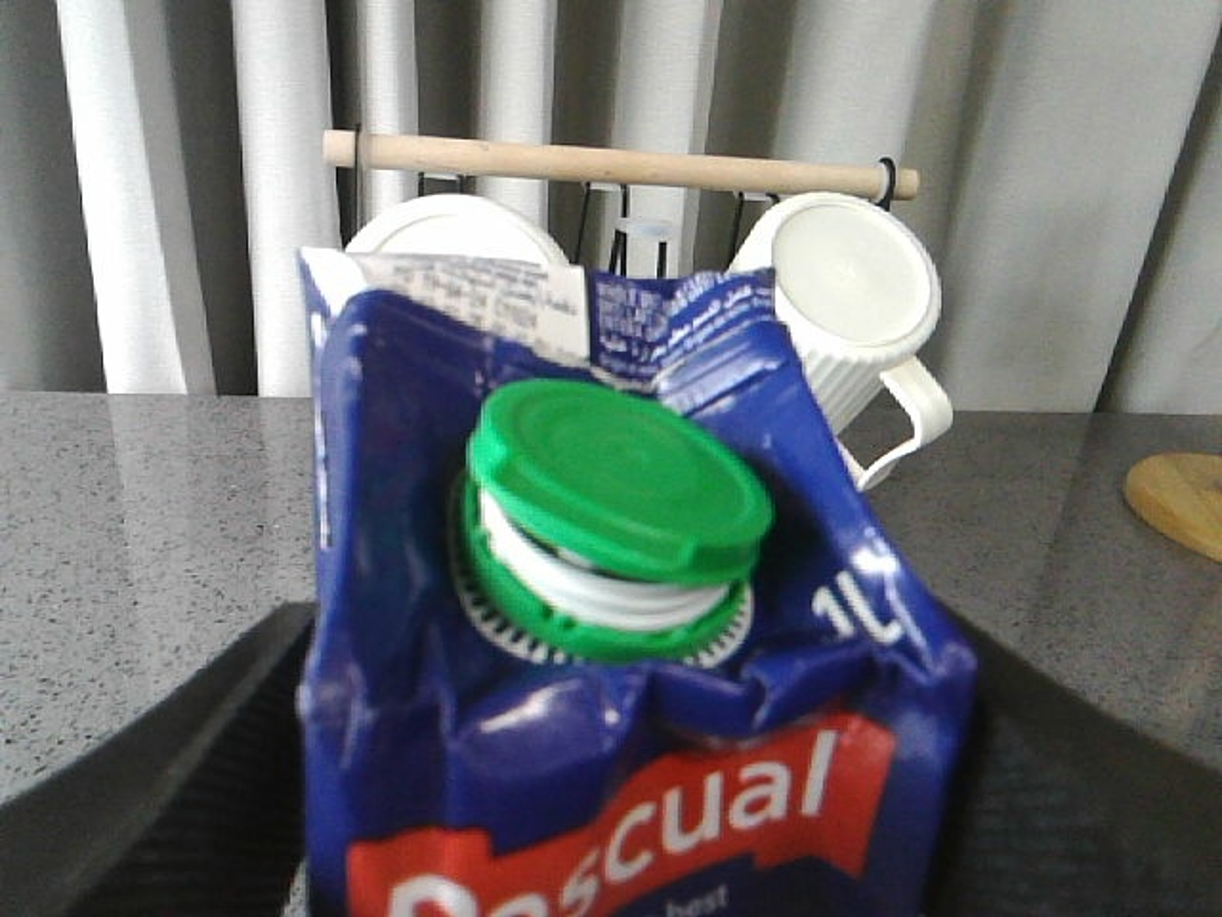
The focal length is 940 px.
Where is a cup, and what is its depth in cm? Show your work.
Position in the image: (860, 295)
Edge pixels: (792, 198), (933, 438)
Size in the image = √((933 - 792)² + (438 - 198)²) = 278 px
Real size ≈ 10.3 cm
Distance = focal length × real size / size in the image = 940 × 10.3 / 278 = 34.8 cm
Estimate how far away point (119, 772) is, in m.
0.076
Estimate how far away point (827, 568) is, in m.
0.094
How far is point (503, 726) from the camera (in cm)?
7.8
